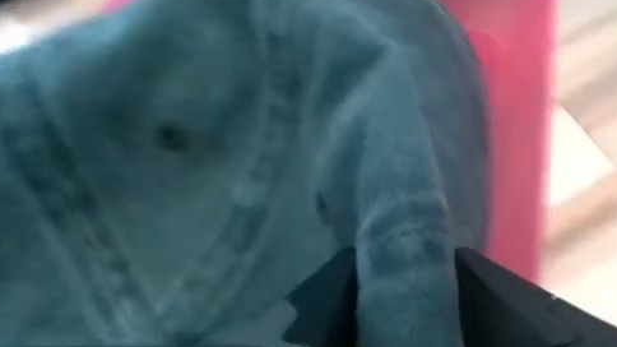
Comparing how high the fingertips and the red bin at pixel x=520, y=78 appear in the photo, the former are lower.
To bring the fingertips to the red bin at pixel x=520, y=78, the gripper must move 7.1 cm to the right, 3.9 cm up and 13.5 cm forward.
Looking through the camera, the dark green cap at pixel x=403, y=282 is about 8.5 cm away.
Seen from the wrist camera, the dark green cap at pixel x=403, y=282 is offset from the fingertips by 0.3 cm to the left.
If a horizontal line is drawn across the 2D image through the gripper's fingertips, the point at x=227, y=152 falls above it.
